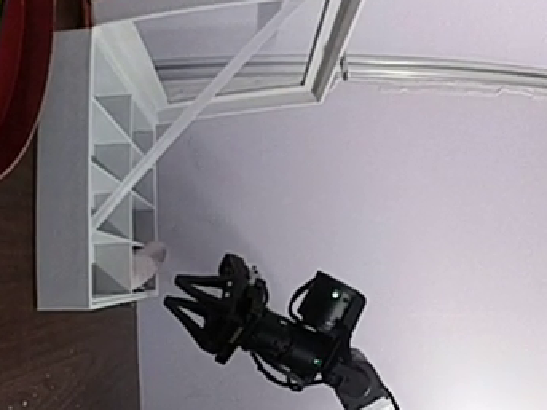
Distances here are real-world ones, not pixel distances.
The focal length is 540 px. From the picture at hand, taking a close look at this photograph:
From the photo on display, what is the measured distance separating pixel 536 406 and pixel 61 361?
871mm

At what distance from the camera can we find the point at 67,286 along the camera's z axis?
41.6 centimetres

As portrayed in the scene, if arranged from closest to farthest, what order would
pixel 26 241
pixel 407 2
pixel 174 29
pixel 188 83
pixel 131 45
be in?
pixel 26 241, pixel 131 45, pixel 407 2, pixel 174 29, pixel 188 83

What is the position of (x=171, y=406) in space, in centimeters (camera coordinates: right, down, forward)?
(-17.3, 34.5, 86.4)

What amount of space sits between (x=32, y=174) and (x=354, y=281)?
2.038 feet

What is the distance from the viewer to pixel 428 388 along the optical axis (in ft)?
2.953

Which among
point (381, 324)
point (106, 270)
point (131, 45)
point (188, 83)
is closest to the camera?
point (131, 45)

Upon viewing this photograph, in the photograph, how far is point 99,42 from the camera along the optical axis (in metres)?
0.472

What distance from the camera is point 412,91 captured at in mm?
949

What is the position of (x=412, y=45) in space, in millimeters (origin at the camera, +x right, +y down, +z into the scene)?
(240, -275, 880)

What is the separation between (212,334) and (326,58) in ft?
1.188

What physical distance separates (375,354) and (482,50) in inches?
22.27

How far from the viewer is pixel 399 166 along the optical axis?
3.068ft

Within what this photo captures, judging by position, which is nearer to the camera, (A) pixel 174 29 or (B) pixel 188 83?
(A) pixel 174 29

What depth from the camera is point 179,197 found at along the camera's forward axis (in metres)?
0.909

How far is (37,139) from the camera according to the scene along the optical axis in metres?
0.431

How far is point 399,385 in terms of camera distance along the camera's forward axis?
89.7 cm

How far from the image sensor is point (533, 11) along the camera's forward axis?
2.342 feet

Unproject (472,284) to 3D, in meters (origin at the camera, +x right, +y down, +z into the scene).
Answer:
(0.363, 0.135, 0.922)

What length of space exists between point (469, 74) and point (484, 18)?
197 mm

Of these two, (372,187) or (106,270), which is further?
(372,187)

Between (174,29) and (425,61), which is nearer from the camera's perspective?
(174,29)

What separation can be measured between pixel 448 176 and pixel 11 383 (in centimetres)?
80.2
